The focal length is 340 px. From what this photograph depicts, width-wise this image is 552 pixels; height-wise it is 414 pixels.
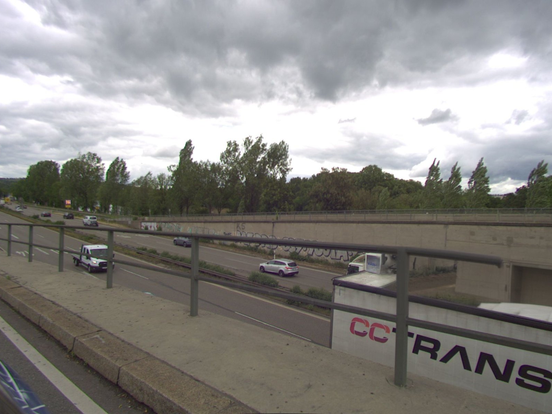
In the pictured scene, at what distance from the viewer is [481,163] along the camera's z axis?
40275mm

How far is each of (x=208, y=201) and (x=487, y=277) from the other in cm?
5000

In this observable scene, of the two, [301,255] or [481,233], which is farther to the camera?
[301,255]

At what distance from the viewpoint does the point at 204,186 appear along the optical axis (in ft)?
241

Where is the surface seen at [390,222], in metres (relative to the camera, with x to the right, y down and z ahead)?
(14.22, 1.79, 42.48)

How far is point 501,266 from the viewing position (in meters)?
28.4

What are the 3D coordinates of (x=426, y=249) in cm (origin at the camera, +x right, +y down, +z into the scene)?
(1432, 395, 3250)

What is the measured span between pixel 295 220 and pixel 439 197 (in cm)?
1994

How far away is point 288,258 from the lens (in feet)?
144

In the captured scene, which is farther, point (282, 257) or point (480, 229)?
point (282, 257)

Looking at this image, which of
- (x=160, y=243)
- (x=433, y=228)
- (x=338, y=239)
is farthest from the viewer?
(x=160, y=243)

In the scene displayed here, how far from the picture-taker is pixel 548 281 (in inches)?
1031

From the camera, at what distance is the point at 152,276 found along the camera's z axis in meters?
31.8

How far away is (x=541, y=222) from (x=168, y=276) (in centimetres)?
3569

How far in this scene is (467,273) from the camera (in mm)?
21782

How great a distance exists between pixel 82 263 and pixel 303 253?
2366 cm

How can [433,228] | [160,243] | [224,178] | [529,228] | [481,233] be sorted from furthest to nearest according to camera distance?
[224,178] → [160,243] → [433,228] → [481,233] → [529,228]

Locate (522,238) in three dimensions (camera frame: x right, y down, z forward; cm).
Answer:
(1992, 251, 2741)

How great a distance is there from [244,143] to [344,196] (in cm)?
2989

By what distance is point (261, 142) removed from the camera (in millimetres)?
70210

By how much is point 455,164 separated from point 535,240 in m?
22.8

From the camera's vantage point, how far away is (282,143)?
2875 inches

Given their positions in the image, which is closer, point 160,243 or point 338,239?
point 338,239
